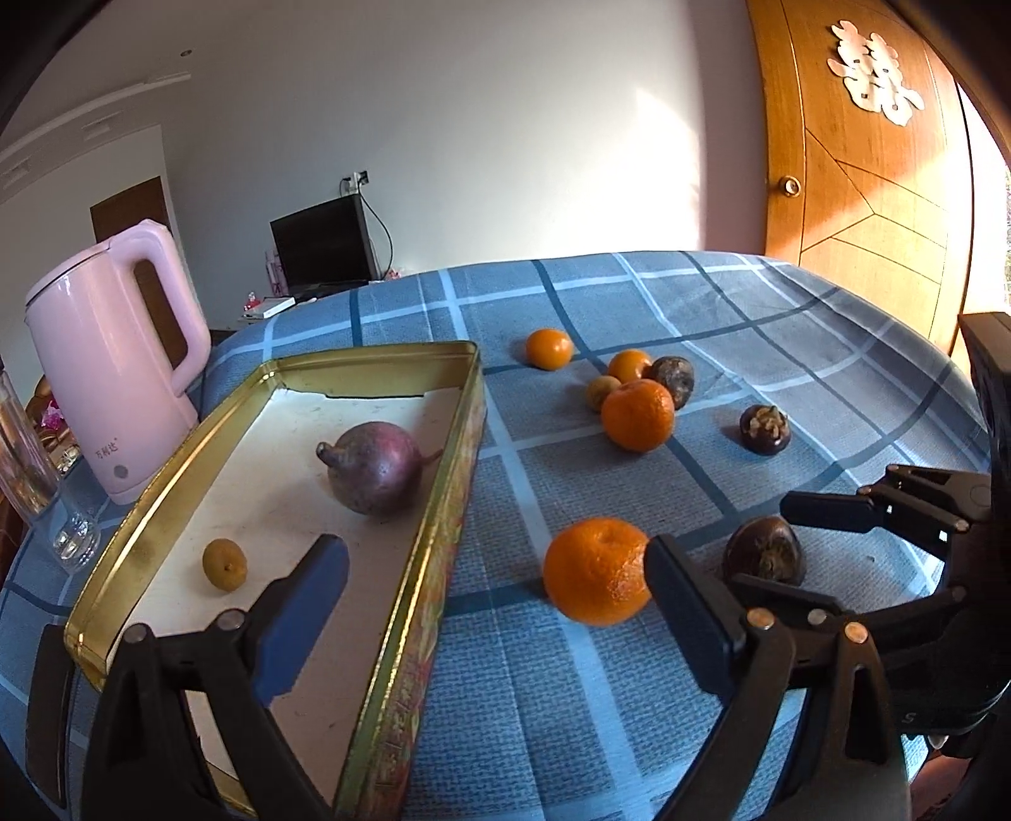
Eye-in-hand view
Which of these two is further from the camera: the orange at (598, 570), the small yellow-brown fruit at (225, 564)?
The small yellow-brown fruit.
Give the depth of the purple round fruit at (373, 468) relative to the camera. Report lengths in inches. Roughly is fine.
7 in.
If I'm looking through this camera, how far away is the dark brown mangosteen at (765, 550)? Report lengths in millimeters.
130 mm.
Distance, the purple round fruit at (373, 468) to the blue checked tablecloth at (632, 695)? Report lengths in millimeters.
154 mm.
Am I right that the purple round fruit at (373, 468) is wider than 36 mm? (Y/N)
Y.
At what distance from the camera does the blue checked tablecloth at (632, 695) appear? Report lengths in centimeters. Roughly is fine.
12 cm.
